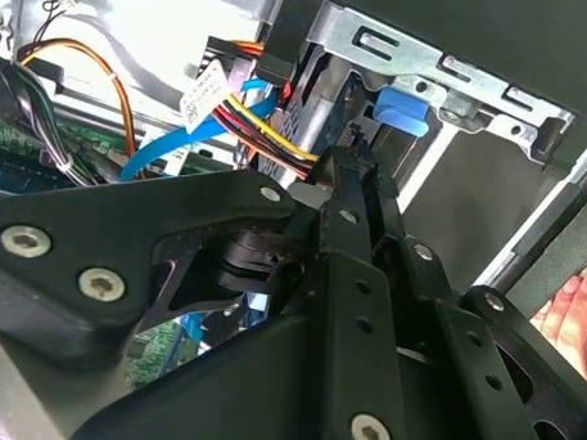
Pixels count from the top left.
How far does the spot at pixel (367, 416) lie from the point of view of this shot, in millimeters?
Estimated at 66mm.
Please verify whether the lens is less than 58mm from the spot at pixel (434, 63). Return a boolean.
False
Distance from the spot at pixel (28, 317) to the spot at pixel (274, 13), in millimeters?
Best guess: 91mm.
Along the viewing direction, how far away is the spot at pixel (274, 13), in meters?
Its depth is about 0.125m.
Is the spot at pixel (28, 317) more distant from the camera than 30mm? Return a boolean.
True
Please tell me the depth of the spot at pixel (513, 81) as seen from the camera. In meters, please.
Close to 0.133m.
